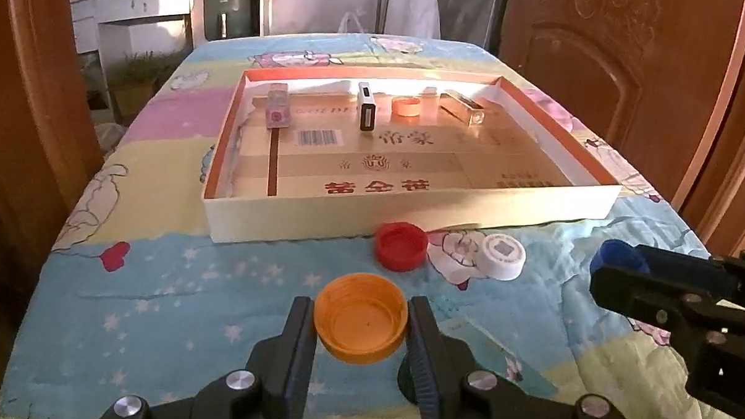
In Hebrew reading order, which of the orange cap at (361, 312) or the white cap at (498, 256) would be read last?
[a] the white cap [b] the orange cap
b
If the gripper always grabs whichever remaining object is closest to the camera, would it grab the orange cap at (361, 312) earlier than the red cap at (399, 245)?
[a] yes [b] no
a
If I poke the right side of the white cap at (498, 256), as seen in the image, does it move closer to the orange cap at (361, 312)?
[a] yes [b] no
a
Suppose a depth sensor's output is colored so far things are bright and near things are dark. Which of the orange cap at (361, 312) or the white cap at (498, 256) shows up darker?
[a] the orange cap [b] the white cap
a
